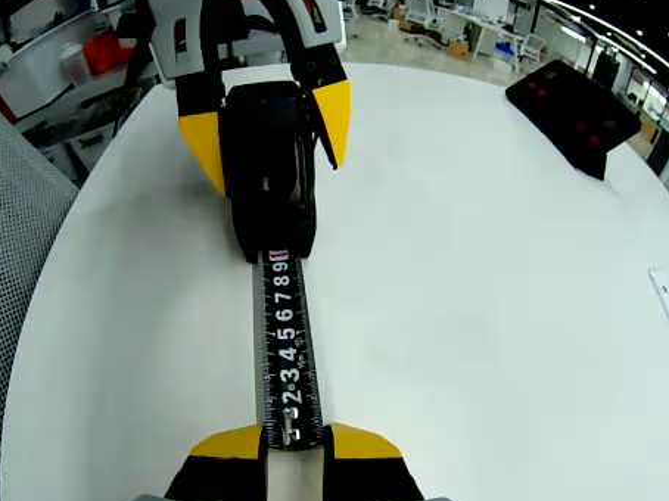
How wide do my fingers need to spread to hold the tape measure?
2.2 cm
distance from camera to the tape measure?
13.2 cm
